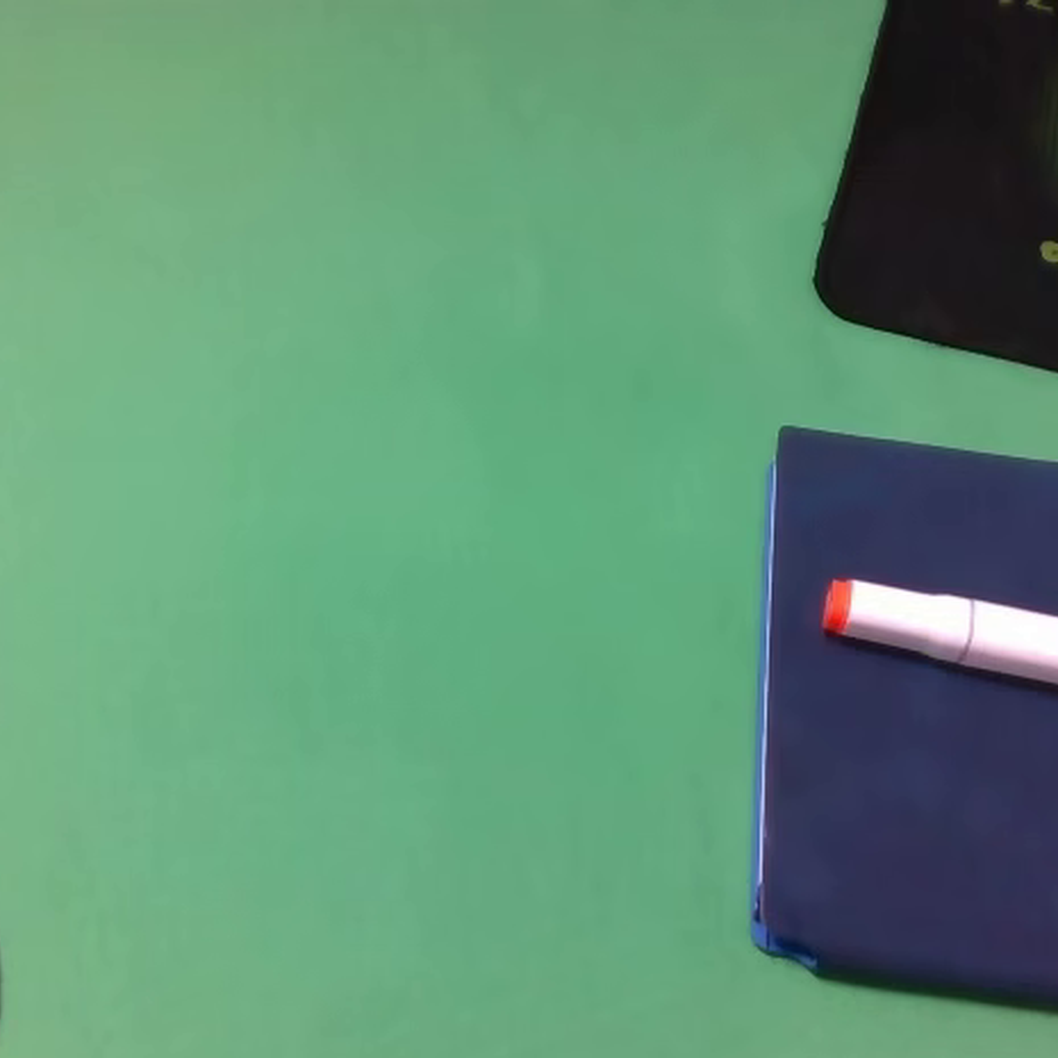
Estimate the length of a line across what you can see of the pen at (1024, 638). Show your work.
Real size ~ 1.7 cm
Edges: (1017, 675), (1030, 613)
Size in pixels = sqrt((1030 - 1017)**2 + (675 - 613)**2) = 63 px
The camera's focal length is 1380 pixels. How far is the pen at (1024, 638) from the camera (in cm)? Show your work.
Distance from the camera = focal length * real size / size in pixels = 1380 * 1.7 / 63 = 37.2 cm
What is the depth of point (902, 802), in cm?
36.6
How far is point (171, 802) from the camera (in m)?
0.370
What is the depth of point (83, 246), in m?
0.472
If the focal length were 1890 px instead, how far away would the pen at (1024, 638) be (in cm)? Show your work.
Distance from the camera = focal length * real size / size in pixels = 1890 * 1.7 / 63 = 51.0 cm
